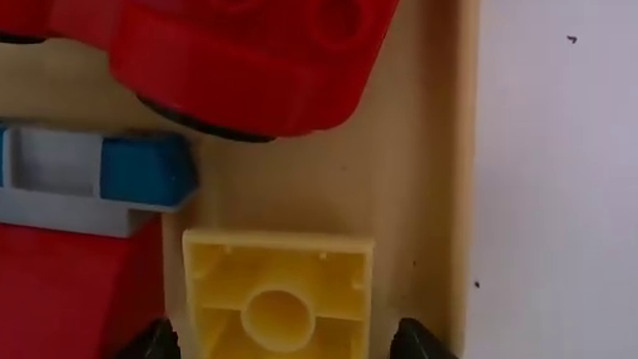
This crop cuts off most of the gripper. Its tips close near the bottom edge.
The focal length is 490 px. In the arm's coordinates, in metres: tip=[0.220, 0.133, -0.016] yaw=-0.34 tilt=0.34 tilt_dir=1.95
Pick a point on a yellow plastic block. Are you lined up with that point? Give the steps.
Yellow plastic block: pixel (281, 358)
Where the gripper would land: (281, 348)
Gap right in the picture ≈ 0.002 m
Gap up in the picture ≈ 0.002 m
Picture right, in the arm's axes = (cos(yaw), sin(yaw)) = (cos(-0.34), sin(-0.34)) = (0.943, -0.333)
Picture up, in the arm's axes = (-sin(yaw), cos(yaw)) = (0.333, 0.943)
Move = gap right × picture right + gap up × picture up = 0.002 × (0.943, -0.333) + 0.002 × (0.333, 0.943) = (0.003, 0.001) m
Goal = tip + move = (0.220, 0.133) + (0.003, 0.001) = (0.223, 0.134) m
Distance to move = √(0.003² + 0.001²) = 0.003 m
Lined up (within 0.02 m)? 0.003 < 0.02, so yes
